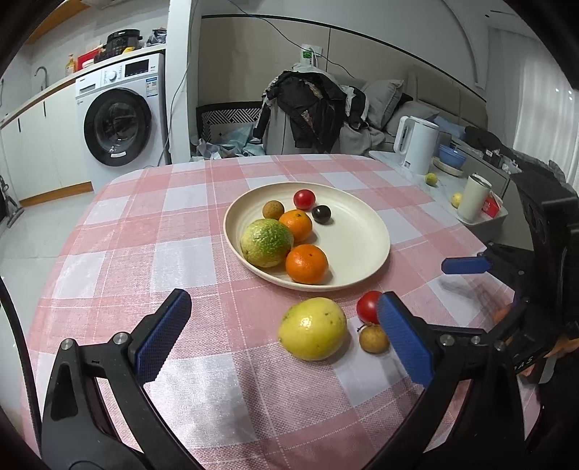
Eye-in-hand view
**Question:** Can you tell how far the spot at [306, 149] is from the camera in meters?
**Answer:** 1.054 meters

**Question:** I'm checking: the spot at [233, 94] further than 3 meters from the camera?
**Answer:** No

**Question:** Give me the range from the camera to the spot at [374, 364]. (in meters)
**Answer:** 0.147 meters

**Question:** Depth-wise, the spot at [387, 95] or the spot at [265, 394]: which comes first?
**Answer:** The spot at [265, 394]

